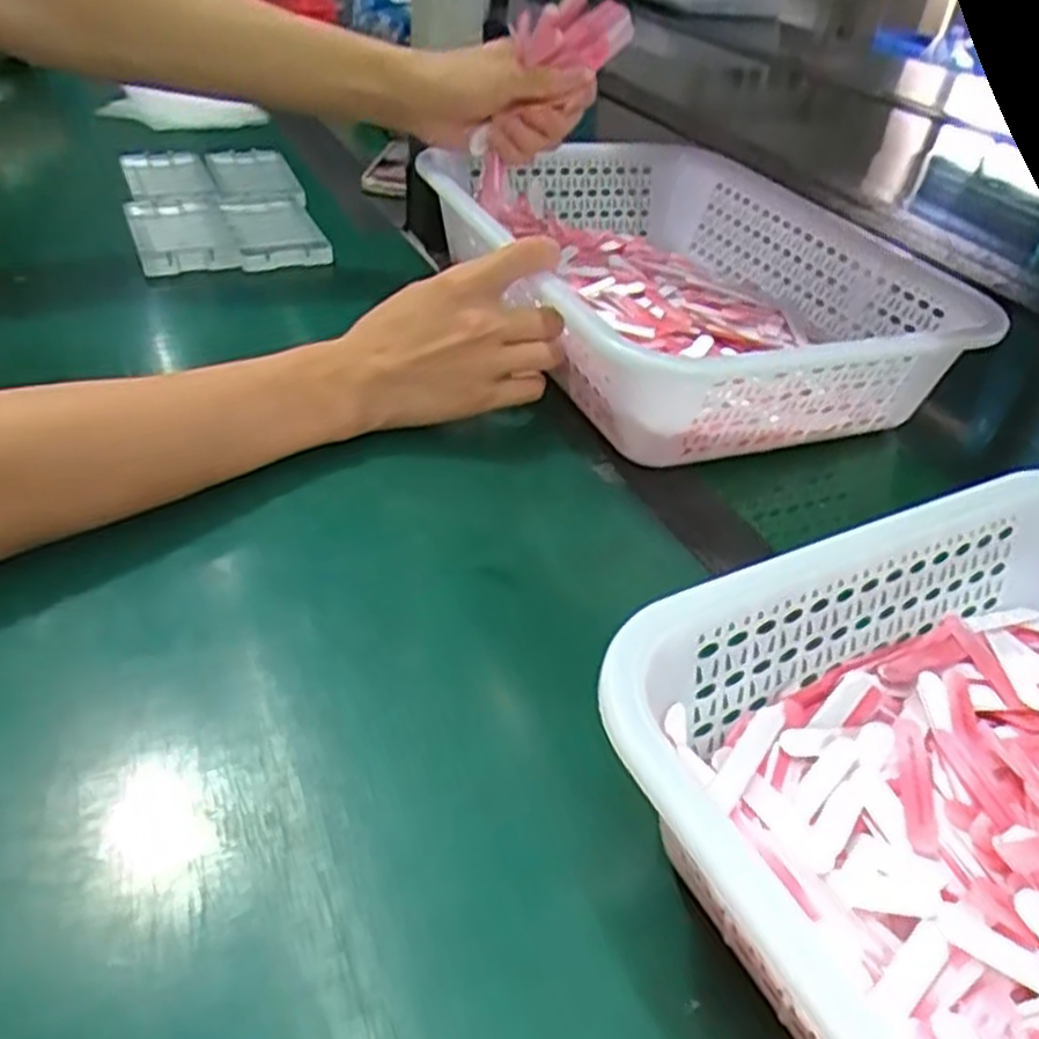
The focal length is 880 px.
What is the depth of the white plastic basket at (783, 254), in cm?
61.7
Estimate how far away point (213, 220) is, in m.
0.76
